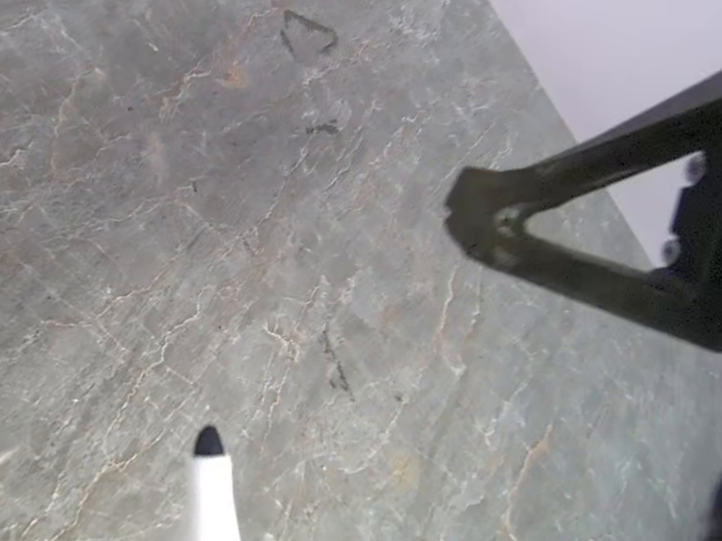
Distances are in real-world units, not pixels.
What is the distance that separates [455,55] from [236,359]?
31.7cm

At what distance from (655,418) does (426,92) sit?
10.48 inches

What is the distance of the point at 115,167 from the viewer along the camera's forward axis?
25.2 cm

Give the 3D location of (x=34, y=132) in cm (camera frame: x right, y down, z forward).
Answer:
(-13.8, -5.6, 23.1)

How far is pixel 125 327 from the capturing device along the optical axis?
230 millimetres

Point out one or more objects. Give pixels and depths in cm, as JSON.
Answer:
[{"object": "white pen", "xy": [212, 507], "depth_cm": 8.0}]

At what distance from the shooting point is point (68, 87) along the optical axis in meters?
0.249

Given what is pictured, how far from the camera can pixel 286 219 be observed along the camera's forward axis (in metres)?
0.311

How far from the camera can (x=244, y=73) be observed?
1.079ft

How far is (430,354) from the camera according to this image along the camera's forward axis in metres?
0.349

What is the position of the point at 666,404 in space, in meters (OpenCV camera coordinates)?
(0.208, 0.092, 0.500)

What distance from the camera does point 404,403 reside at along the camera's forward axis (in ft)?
1.060

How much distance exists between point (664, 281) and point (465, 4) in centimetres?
40.9

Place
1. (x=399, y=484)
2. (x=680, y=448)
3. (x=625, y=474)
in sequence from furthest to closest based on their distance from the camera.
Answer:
1. (x=680, y=448)
2. (x=625, y=474)
3. (x=399, y=484)

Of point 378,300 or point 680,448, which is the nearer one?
point 378,300

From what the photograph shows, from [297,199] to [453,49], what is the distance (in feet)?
0.742

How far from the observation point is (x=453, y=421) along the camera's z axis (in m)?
0.343

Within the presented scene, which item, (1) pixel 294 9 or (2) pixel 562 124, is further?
(2) pixel 562 124
